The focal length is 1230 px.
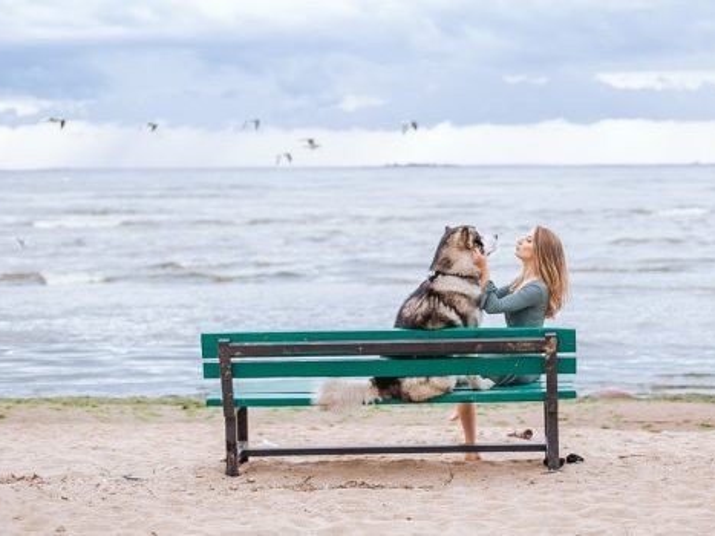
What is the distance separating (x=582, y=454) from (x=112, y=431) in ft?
13.0

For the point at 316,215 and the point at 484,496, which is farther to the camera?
the point at 316,215

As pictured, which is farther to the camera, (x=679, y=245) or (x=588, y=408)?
(x=679, y=245)

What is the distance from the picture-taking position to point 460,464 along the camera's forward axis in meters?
7.50

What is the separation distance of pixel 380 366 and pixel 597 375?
25.5 feet

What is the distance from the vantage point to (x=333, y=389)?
6.84 m

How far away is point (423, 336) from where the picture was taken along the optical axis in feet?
21.7

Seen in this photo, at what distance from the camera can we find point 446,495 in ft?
21.7

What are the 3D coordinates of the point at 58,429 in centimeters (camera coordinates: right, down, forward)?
(-242, 131, 1021)

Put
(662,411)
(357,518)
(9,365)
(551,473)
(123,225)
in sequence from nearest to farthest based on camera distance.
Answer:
(357,518)
(551,473)
(662,411)
(9,365)
(123,225)

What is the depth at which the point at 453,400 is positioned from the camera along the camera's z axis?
679 cm

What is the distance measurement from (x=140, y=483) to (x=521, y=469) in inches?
87.9

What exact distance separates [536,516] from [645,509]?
0.59 m

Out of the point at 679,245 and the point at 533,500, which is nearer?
the point at 533,500

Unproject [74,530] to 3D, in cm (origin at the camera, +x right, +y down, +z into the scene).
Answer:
(-135, 125, 599)

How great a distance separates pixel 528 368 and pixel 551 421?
1.51 ft

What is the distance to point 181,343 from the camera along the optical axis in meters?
17.5

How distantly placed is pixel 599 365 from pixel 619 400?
255cm

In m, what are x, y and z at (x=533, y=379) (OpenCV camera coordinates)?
(1.01, 0.64, 7.06)

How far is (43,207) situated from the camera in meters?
72.3

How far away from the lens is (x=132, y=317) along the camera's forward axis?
21.1m

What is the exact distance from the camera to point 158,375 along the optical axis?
1462 cm

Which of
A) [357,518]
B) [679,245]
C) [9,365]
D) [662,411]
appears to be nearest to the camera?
[357,518]
